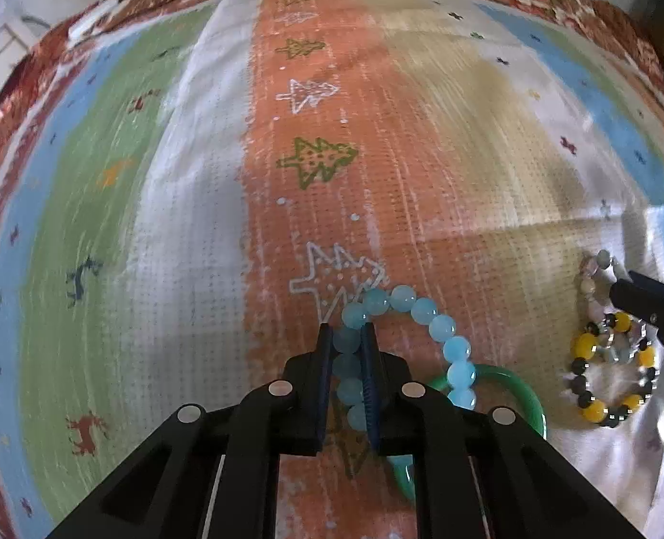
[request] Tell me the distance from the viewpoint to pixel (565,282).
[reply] I'd estimate 12.1 cm.
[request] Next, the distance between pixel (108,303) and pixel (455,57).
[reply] I'd say 30.9 cm.
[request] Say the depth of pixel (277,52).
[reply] Approximately 19.2 cm.
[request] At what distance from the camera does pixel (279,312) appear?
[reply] I'd estimate 12.1 cm.
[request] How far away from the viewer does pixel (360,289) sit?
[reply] Around 12.5 cm.
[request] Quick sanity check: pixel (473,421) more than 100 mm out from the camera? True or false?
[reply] false
